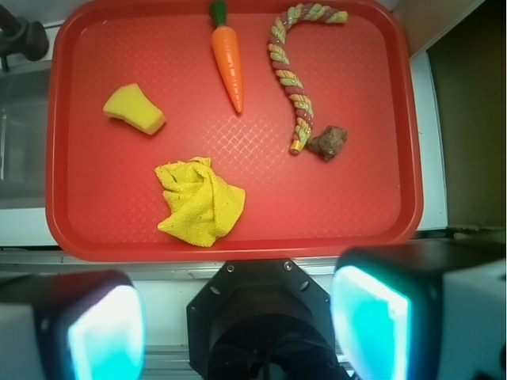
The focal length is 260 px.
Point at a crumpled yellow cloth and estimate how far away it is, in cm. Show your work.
Position in the image: (200, 201)
Edges: (168, 204), (245, 200)
Apparent span = sqrt((245 - 168)^2 + (204 - 200)^2) = 77 px
Actual span: about 7.7 cm
Depth = focal length * actual span / apparent span = 260 * 7.7 / 77 = 26.0 cm
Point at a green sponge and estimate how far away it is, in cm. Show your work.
Position in the image: (134, 110)
Edges: (114, 92), (155, 133)
Apparent span = sqrt((155 - 114)^2 + (133 - 92)^2) = 58 px
Actual span: about 5.7 cm
Depth = focal length * actual span / apparent span = 260 * 5.7 / 58 = 25.6 cm
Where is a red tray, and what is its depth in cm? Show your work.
Position in the image: (71, 47)
Edges: (47, 131), (416, 131)
Apparent span = 416 - 47 = 369 px
Actual span: about 40.5 cm
Depth = focal length * actual span / apparent span = 260 * 40.5 / 369 = 28.5 cm
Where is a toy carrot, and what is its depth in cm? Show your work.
Position in the image: (226, 59)
Edges: (215, 58), (239, 55)
Apparent span = sqrt((239 - 215)^2 + (58 - 55)^2) = 24 px
Actual span: about 2.6 cm
Depth = focal length * actual span / apparent span = 260 * 2.6 / 24 = 28.2 cm
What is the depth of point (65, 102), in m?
0.277
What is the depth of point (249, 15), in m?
0.295
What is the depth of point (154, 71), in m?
0.288
